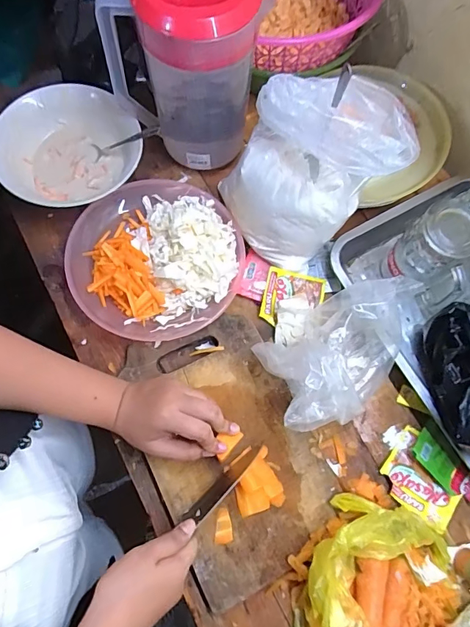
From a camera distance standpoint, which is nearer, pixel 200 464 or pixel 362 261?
pixel 200 464

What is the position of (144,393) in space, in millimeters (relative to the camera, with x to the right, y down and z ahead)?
(-95, 84, 445)

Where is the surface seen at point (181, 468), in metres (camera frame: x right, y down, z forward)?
(-0.059, 0.174, 0.476)

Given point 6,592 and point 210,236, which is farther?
point 210,236

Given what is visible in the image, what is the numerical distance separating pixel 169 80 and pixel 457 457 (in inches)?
21.84

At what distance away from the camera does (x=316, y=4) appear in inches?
25.07

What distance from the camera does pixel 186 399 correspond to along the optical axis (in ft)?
1.407

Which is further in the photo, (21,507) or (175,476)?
(175,476)

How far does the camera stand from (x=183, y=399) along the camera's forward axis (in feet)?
1.408

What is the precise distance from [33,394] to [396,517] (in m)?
0.370

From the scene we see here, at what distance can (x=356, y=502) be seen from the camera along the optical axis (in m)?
0.452

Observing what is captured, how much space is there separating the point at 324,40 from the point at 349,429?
484 millimetres

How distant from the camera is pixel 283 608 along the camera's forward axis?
450 millimetres

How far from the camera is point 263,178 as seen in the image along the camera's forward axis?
48.1 centimetres

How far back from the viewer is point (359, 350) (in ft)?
1.479

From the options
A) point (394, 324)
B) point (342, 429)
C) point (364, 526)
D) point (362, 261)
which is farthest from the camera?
point (362, 261)

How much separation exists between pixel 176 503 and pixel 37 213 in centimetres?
40.1

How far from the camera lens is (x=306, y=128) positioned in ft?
1.358

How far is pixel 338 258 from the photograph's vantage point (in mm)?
537

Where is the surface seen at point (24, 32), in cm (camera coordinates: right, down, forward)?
(-56.0, -74.8, 113.5)

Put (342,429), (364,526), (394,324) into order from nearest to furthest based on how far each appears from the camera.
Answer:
(364,526) < (394,324) < (342,429)

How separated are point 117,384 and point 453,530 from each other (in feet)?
1.328

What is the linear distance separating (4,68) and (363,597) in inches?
58.11
